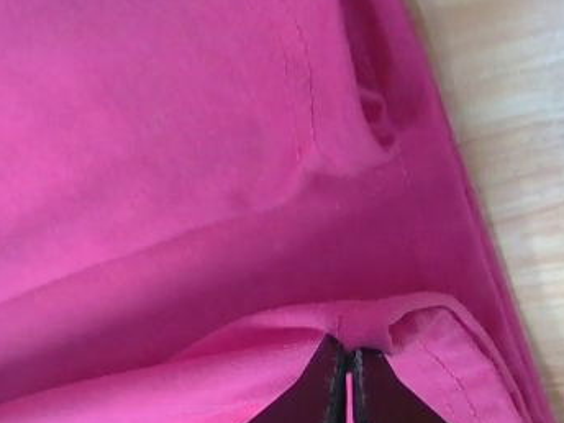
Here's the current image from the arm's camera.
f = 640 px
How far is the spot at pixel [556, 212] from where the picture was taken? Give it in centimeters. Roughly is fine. 15
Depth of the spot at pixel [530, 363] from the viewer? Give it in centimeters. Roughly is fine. 18
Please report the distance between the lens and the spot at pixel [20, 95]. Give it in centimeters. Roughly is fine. 18
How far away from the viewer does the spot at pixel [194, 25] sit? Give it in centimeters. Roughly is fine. 16
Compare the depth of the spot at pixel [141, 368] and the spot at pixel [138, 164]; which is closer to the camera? spot at pixel [138, 164]
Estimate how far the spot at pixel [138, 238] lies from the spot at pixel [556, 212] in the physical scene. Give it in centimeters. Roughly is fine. 12
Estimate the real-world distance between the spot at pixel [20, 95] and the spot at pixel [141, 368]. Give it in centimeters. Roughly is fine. 9
